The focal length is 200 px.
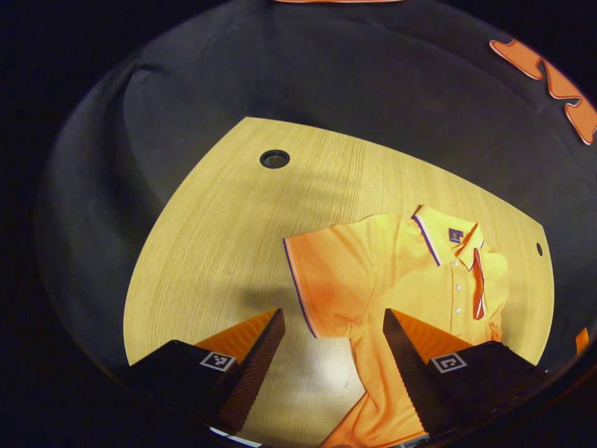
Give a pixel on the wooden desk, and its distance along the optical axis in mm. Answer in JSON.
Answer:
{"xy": [216, 249], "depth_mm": 264}

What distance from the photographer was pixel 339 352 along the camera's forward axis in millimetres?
195

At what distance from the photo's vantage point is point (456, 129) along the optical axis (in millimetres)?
262

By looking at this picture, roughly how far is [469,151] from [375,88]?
26.5 centimetres

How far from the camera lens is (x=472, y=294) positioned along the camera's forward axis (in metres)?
0.22

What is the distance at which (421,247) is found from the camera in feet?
0.90

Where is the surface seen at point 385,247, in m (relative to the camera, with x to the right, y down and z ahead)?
(0.129, 0.040, 0.274)

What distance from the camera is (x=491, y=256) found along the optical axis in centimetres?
25.3

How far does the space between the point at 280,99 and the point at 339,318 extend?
0.47 meters

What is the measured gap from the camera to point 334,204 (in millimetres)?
315

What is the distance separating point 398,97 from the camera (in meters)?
0.26

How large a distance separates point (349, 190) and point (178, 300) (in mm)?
335

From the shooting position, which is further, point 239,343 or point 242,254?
point 242,254

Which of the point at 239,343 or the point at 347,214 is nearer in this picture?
the point at 239,343

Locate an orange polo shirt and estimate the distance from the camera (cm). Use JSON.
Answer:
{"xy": [408, 274], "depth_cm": 25.1}

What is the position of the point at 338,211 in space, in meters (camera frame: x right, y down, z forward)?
(0.063, -0.022, 0.308)

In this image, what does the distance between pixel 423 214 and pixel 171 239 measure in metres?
0.42

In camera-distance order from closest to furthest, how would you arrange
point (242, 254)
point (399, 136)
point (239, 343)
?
point (239, 343) < point (242, 254) < point (399, 136)

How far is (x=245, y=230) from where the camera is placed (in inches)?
11.07
